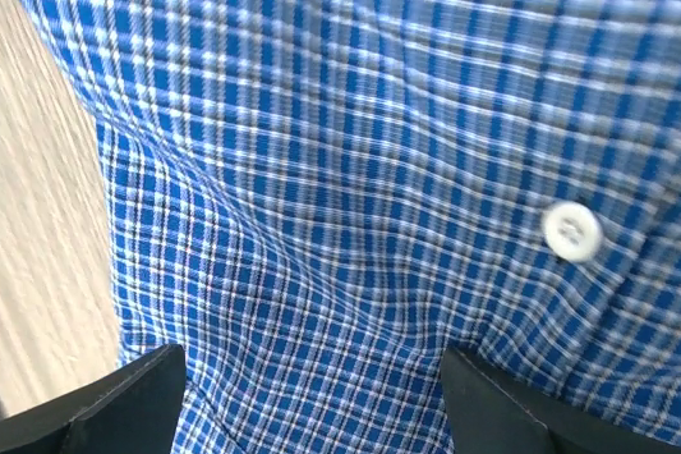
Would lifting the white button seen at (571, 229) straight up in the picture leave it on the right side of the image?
yes
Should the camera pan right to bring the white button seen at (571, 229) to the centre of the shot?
yes
